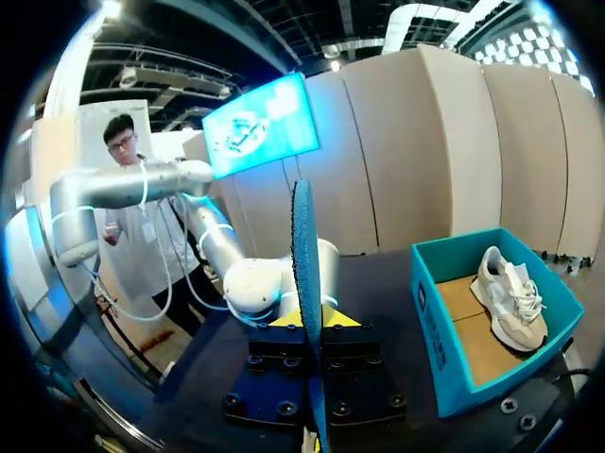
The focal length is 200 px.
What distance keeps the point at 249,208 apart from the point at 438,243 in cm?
204.8

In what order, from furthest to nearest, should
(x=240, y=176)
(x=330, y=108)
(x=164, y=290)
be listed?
(x=240, y=176) > (x=330, y=108) > (x=164, y=290)

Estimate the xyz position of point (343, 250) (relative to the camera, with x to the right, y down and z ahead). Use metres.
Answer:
(0.290, 0.189, 2.046)

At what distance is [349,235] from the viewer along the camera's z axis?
6.364 feet

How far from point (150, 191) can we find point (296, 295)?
412mm

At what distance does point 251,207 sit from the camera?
2.142 m

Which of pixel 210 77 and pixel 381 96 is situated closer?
pixel 381 96

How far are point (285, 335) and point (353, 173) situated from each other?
1.701 m

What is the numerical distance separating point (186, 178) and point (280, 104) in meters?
1.157

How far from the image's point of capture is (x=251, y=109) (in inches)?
51.89

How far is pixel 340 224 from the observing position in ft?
6.296

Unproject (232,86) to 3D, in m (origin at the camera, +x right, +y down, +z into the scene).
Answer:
(-1.551, -2.717, 2.720)

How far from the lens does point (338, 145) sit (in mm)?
1583

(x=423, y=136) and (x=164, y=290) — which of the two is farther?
(x=423, y=136)

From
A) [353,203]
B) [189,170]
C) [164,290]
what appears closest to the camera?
[189,170]

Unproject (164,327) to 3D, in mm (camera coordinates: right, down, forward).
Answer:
(-1679, 1068, 1553)

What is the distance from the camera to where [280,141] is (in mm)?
1396

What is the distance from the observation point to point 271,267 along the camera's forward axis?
346 mm

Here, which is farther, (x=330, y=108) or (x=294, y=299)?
(x=330, y=108)

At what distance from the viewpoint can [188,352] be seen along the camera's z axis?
41.7cm

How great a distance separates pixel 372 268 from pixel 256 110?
1438 mm

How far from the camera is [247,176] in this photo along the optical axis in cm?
199.0

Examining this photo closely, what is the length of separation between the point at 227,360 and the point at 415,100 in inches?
70.63
